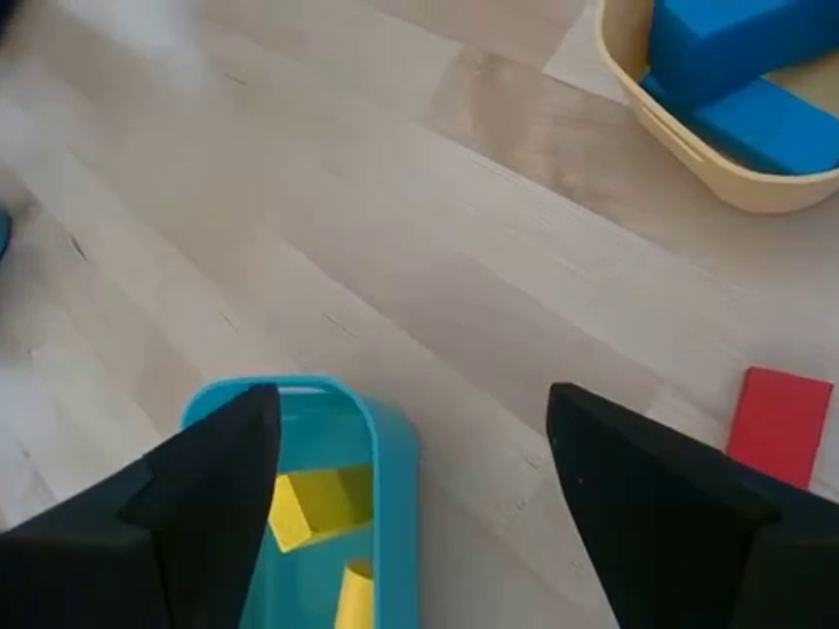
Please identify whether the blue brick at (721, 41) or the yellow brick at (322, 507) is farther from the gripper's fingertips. the blue brick
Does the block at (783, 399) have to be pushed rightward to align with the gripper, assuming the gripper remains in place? no
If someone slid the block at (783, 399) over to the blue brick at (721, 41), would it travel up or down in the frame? up
